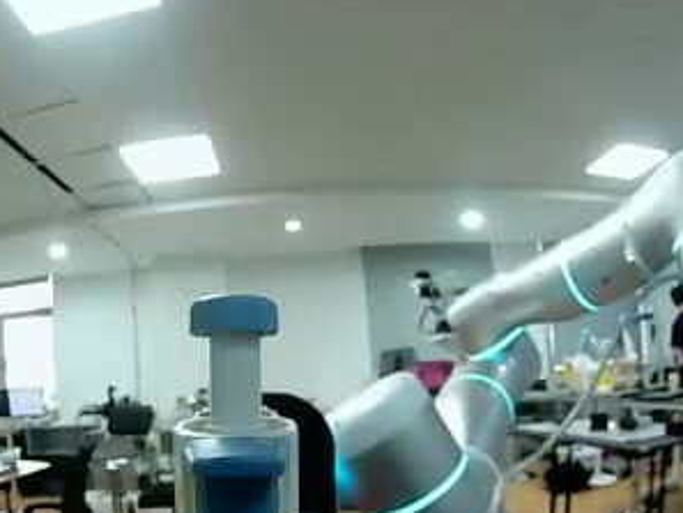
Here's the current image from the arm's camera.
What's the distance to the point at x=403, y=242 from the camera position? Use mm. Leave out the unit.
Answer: 5781
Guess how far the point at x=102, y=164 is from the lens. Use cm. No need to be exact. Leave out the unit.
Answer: 305
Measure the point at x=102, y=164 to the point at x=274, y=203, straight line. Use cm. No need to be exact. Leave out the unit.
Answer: 152
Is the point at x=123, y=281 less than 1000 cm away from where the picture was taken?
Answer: Yep
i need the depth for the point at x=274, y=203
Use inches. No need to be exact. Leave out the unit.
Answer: 162
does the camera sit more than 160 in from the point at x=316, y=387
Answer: Yep
